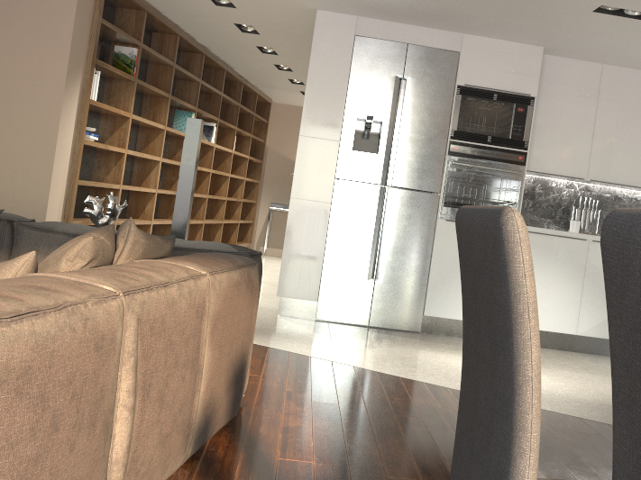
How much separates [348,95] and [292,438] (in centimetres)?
379

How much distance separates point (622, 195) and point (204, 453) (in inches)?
212

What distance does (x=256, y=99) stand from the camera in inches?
460

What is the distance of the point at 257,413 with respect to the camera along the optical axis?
3.49 meters

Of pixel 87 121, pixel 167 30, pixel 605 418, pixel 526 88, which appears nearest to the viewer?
pixel 605 418

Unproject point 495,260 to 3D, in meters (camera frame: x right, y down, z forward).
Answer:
(0.25, 0.03, 1.11)

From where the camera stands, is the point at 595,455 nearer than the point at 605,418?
Yes

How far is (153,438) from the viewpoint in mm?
2191

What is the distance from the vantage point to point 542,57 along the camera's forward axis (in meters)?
6.42

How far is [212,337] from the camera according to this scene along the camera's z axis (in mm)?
2691

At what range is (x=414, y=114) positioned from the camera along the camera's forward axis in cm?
642

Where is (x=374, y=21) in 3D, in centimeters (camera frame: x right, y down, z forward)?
(44, -179, 639)

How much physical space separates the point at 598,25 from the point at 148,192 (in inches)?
183

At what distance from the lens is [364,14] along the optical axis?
6305 mm

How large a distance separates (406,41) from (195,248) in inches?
142

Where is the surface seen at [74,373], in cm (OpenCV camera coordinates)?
(-50, 27, 168)

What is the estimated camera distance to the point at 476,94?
6.43 meters

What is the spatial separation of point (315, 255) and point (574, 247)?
2166mm

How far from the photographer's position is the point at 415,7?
5.85m

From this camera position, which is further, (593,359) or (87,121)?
(87,121)

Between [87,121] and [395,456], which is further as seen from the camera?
[87,121]

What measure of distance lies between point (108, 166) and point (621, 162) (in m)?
4.52

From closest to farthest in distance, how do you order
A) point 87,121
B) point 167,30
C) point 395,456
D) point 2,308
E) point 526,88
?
1. point 2,308
2. point 395,456
3. point 526,88
4. point 87,121
5. point 167,30
